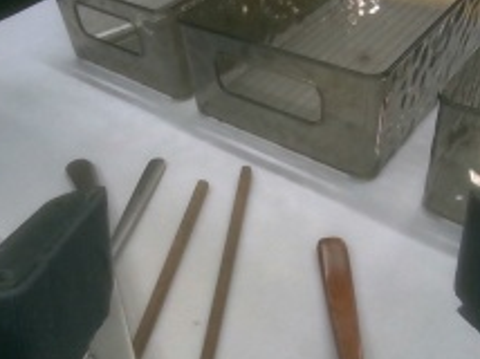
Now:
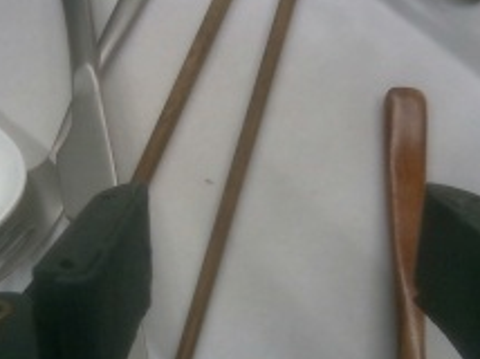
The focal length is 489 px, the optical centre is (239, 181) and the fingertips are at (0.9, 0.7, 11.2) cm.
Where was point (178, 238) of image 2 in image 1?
out of view
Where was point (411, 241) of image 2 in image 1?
[350, 339]
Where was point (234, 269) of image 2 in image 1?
out of view
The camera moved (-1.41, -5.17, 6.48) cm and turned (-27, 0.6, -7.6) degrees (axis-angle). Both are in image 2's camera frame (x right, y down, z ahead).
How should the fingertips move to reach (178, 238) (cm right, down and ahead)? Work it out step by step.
Same point in image 1: out of view, so can't triangulate
Depth by eye: about 18.0 cm
Right of the camera = (x - centre x) * depth / focal length = (178 - 239) * 18.0 / 489 = -2.2 cm
Down from the camera = (y - centre y) * depth / focal length = (238 - 181) * 18.0 / 489 = 2.1 cm
From the fingertips = (right, down, depth) - fingertips = (-2.2, 2.1, 18.0) - (0.9, 0.7, 11.2) = (-3.1, 1.4, 6.8) cm
Is that point where the fingertips would close? no
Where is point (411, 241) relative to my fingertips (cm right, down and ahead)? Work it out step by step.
Same point in image 1: (350, 339)
Lens distortion: small
Corrected for the turn = (350, 339) rotated by (27, -0.6, 7.6) degrees = (334, 116)
Parallax in y = 116 - 241 = -125 px
Pixels from centre = 116 - 181 = -65 px
Depth = (focal length * move down - pixels from centre * move ahead) / parallax = (489 * (-5.17) - (-65) * 6.48) / (-125) = (-2528.13 - (-421.2)) / (-125) = -2106.93 / (-125) = 16.9 cm
Right of the camera = (x - centre x) * depth / focal length = (411 - 239) * 16.9 / 489 = 5.9 cm
Down from the camera = (y - centre y) * depth / focal length = (241 - 181) * 16.9 / 489 = 2.1 cm
From the fingertips = (right, down, depth) - fingertips = (5.9, 2.1, 16.9) - (0.9, 0.7, 11.2) = (5.0, 1.4, 5.7) cm
Is that point where the fingertips would close? no
